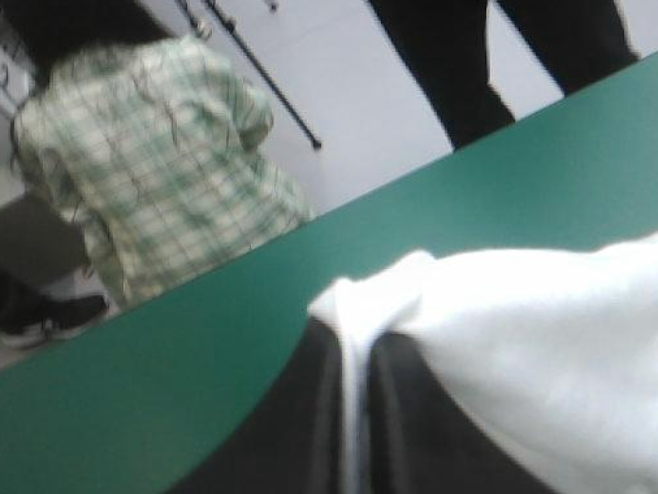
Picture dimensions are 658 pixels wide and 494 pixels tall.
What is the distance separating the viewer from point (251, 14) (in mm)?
2475

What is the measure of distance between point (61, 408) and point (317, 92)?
155.9cm

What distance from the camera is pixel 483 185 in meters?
0.660

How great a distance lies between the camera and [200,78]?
3.299 ft

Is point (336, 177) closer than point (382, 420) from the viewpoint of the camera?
No

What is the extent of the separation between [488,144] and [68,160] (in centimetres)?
65.3

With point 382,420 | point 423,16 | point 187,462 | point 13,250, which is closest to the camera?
point 382,420

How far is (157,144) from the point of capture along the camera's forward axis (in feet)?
3.289

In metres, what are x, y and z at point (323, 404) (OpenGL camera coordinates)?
(-0.001, -0.021, -0.087)

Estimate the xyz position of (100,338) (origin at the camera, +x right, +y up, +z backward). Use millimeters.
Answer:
(-241, -96, -707)

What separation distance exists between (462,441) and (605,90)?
692 millimetres

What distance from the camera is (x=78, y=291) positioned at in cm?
188.1

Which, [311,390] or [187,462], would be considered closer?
[311,390]

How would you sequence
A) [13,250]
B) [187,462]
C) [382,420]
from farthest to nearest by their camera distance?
[13,250]
[187,462]
[382,420]

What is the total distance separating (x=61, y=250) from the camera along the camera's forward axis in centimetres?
185.4

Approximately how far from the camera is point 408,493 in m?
0.067

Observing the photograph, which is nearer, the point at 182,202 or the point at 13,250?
the point at 182,202

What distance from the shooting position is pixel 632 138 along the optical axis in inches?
24.85

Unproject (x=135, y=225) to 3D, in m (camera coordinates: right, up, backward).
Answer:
(-0.311, 0.036, -1.056)

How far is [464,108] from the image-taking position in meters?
1.171

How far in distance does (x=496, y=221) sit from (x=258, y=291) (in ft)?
0.830

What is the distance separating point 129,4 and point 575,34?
2.331ft

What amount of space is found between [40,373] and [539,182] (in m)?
0.552
